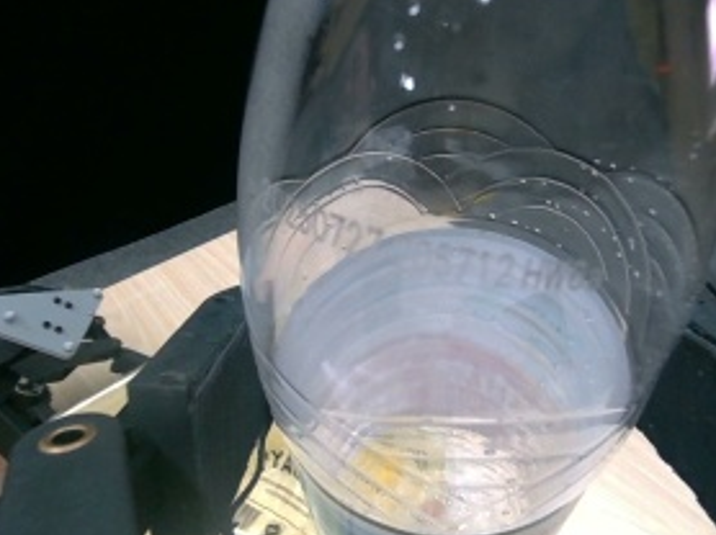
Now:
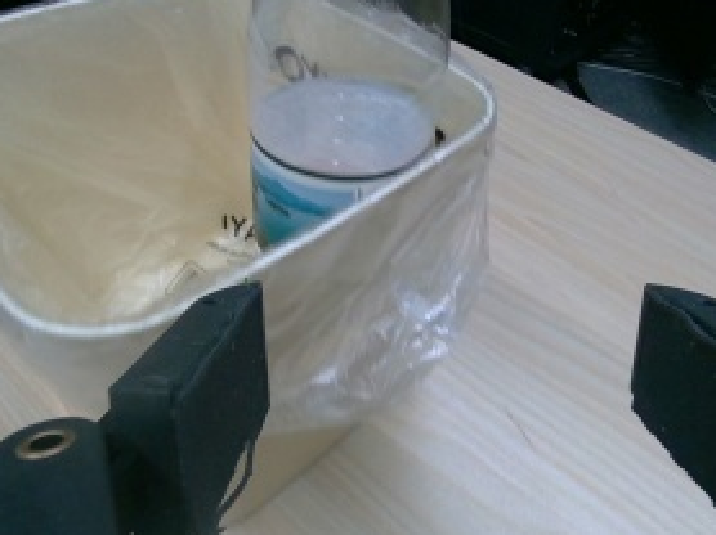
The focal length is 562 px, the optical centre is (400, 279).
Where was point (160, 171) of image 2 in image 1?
hidden
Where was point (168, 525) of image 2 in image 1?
on the gripper
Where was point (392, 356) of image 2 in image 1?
out of view
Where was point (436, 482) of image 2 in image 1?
out of view
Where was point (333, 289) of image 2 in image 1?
out of view
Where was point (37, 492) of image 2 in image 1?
on the gripper
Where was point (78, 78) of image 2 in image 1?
hidden
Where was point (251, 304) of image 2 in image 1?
on the gripper
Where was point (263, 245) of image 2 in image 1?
out of view
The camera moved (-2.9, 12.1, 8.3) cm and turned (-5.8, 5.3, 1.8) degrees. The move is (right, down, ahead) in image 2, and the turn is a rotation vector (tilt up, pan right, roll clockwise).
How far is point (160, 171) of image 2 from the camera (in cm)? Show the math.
In image 1: hidden, so can't triangulate
Depth ~ 27.4 cm
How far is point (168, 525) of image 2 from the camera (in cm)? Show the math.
In image 1: it moves with the camera, so can't triangulate
Depth ~ 6.8 cm
